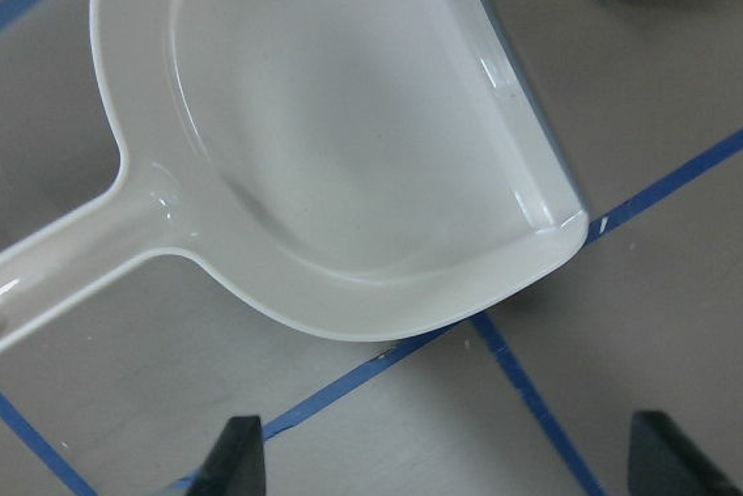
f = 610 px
Question: Is the hand placed to the left of the dustpan handle? Write 1 for yes and 0 for no.
Answer: 0

Question: Which vertical image direction gets the gripper lined up with the dustpan handle?
Answer: up

